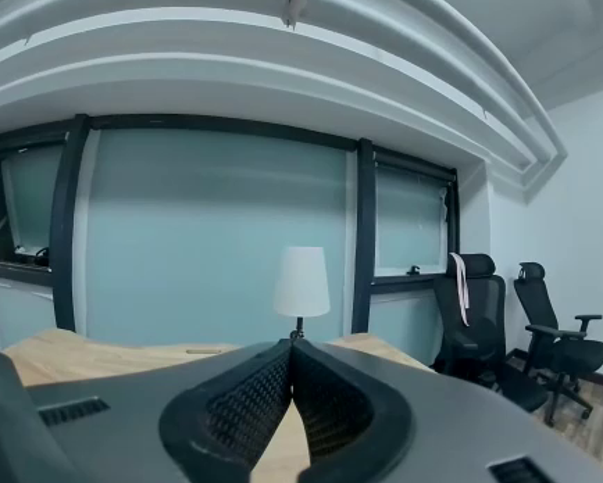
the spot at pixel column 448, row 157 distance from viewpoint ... 129 centimetres
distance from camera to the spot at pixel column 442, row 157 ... 130 centimetres
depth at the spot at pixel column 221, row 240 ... 101 centimetres
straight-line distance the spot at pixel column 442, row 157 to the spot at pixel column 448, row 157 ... 4 centimetres
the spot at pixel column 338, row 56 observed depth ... 77 centimetres
